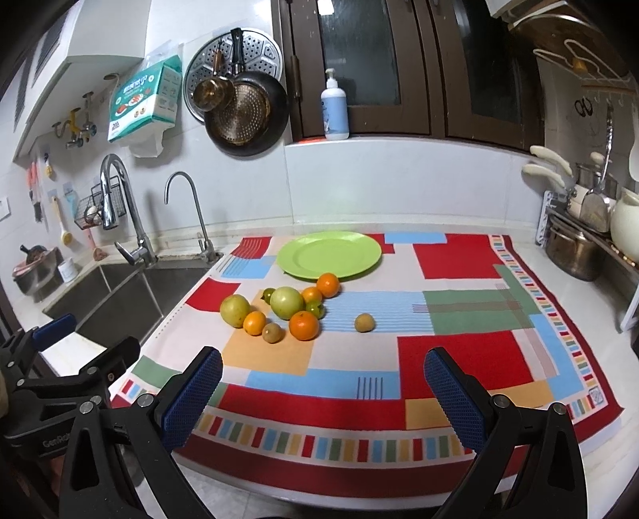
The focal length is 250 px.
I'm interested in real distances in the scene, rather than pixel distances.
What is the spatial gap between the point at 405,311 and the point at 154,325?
79.7cm

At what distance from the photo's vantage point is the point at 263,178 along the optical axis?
23.18 inches

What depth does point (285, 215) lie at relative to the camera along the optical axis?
0.635 m

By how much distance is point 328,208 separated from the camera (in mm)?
609

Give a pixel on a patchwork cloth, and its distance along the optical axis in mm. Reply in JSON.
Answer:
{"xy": [471, 359], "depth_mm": 264}

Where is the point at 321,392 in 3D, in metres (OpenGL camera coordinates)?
(-0.001, -0.134, -0.259)

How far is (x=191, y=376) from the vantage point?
8.0cm

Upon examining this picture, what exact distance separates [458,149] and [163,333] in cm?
72.8

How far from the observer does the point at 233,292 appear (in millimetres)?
453

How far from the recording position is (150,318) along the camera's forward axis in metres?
0.684

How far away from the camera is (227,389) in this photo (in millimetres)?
264

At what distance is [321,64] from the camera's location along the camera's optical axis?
1.518ft

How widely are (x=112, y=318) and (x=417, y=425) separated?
0.794 meters

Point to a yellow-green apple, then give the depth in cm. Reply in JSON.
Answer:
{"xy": [235, 310], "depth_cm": 34.5}

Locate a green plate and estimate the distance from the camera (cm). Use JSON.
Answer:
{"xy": [328, 254], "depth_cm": 54.4}

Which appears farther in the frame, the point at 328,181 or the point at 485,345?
the point at 328,181

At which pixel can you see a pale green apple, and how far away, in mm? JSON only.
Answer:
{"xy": [286, 302], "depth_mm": 354}

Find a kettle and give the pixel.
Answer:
[623,224]

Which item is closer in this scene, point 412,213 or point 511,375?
point 511,375

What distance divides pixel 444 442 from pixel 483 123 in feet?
2.346

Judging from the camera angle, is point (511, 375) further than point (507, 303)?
No

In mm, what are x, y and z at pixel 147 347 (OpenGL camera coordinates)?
(-281, -118, -310)
